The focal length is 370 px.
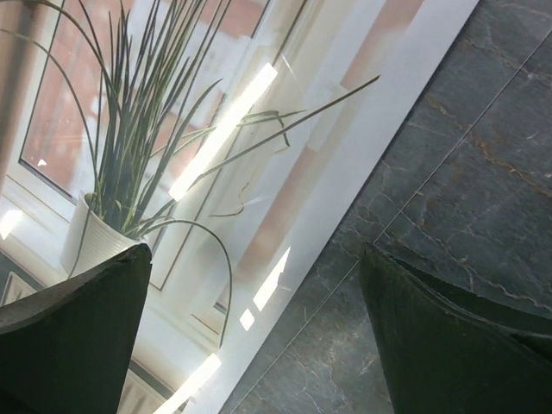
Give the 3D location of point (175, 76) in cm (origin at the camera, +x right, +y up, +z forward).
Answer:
(-4.5, 5.9, 16.4)

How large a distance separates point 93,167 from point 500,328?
184mm

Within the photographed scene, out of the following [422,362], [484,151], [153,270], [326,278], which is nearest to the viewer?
[422,362]

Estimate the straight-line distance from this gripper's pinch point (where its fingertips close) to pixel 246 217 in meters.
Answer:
0.02

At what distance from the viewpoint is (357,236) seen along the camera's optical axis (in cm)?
15.5

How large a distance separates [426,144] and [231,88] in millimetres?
82

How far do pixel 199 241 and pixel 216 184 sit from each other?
1.14 inches

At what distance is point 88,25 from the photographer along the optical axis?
0.17 metres

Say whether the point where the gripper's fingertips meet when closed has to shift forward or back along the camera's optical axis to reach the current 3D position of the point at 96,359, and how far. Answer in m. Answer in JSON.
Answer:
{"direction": "back", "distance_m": 0.051}

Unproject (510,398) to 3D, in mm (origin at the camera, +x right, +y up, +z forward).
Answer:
(39, -32, 64)

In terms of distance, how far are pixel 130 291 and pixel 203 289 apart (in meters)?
0.06

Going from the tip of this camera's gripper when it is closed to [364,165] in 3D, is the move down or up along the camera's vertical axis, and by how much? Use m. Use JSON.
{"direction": "up", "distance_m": 0.034}

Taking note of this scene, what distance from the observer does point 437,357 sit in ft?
0.28

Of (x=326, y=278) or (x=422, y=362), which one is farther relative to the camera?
(x=326, y=278)

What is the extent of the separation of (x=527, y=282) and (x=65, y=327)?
0.15 metres

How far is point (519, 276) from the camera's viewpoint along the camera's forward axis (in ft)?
0.45

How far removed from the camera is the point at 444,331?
8.4cm

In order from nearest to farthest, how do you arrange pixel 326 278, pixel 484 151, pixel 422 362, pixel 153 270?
pixel 422 362
pixel 484 151
pixel 326 278
pixel 153 270

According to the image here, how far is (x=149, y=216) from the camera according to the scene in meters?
0.18

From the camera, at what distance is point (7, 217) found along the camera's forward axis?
8.36 inches

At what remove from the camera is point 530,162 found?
13.2cm

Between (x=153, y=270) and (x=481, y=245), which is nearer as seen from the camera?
(x=481, y=245)

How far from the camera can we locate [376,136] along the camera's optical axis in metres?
0.14

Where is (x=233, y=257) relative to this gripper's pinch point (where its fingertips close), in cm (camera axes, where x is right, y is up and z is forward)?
(-1.1, -0.6, 2.2)

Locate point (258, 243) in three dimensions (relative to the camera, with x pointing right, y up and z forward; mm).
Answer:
(-8, -16, 166)

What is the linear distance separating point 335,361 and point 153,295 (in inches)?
3.75

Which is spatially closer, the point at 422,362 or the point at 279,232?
the point at 422,362
